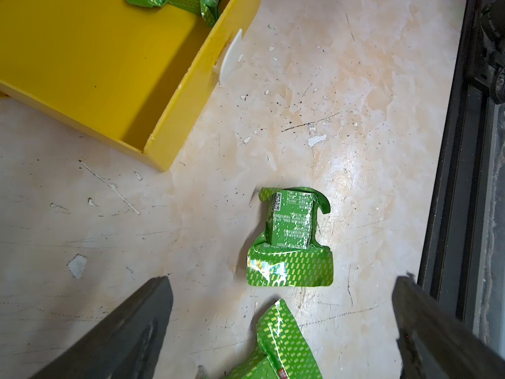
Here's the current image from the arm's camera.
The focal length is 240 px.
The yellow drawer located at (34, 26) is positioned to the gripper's left.
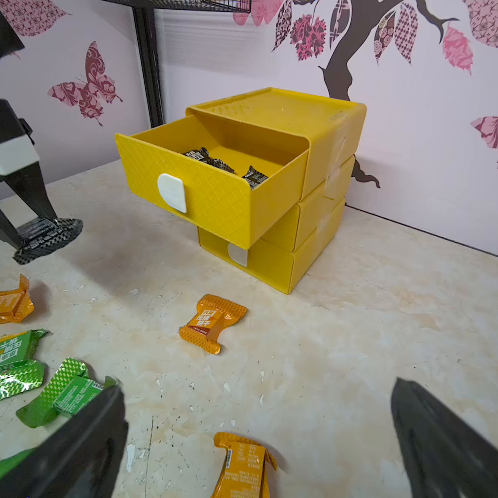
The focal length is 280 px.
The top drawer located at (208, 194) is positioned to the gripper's left.
